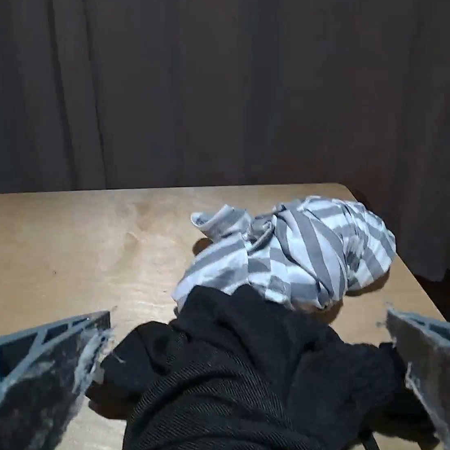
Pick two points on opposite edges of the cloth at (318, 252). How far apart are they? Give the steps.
Physical span ≈ 21.2 cm
Edges: (201, 252), (394, 252)
Apparent span = 394 - 201 = 193 px
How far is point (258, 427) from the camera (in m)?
0.194
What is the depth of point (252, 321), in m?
0.267
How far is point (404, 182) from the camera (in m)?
1.335
